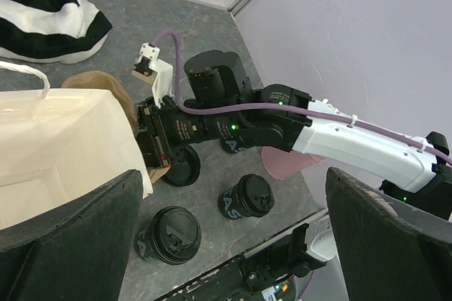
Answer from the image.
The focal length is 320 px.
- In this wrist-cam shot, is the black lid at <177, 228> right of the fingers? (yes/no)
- no
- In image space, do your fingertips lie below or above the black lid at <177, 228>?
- above
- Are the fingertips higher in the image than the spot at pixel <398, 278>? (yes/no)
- yes
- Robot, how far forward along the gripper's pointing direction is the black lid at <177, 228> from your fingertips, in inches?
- 5.1in
